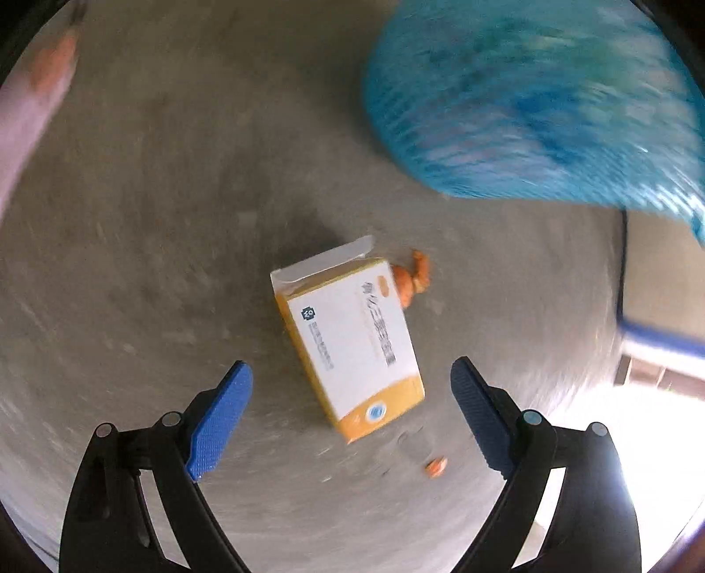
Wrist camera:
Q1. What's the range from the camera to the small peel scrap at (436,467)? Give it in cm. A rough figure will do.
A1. about 26 cm

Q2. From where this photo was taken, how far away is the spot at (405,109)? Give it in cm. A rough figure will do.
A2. about 14 cm

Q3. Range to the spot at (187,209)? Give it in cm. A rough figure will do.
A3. about 14 cm

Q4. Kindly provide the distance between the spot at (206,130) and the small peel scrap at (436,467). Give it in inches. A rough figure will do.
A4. about 16 in

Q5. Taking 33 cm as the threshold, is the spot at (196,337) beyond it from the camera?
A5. nope

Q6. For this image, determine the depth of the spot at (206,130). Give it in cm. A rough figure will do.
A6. about 14 cm

